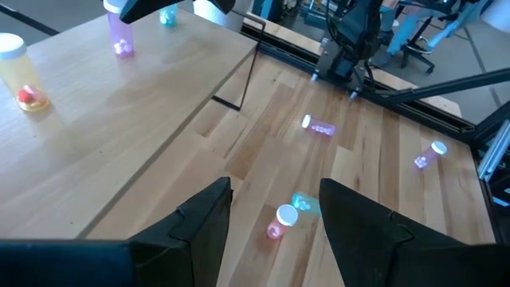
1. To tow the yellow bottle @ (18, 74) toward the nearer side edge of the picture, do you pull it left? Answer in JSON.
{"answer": "yes"}
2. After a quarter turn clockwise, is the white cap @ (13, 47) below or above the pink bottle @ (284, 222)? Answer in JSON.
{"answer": "above"}
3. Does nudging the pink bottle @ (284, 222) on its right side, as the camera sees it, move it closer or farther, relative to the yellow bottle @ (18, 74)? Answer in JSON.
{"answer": "closer"}
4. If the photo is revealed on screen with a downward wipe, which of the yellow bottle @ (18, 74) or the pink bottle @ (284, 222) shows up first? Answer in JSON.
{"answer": "the yellow bottle"}
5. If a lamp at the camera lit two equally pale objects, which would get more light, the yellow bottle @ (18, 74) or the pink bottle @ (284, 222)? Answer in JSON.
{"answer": "the yellow bottle"}
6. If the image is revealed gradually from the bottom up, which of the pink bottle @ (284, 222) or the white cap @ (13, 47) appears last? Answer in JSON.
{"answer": "the white cap"}
